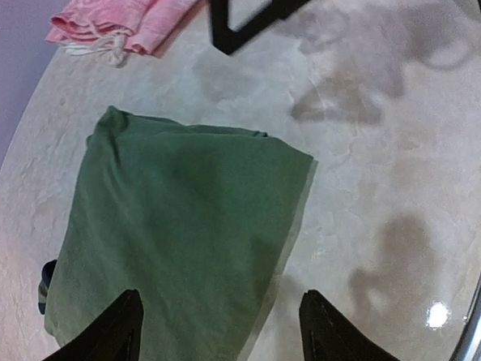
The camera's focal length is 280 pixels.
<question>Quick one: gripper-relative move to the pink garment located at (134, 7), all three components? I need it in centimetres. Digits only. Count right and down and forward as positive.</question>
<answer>-11.7, -14.4, +31.8</answer>
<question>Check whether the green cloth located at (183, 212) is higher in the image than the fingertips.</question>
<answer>yes</answer>
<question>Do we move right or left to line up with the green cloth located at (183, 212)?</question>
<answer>left</answer>
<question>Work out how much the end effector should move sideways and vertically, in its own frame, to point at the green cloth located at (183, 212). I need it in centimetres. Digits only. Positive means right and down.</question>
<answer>-3.0, +4.0</answer>
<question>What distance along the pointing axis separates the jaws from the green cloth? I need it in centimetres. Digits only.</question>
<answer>11.9</answer>
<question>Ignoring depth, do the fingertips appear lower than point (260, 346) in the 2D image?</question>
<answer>no</answer>
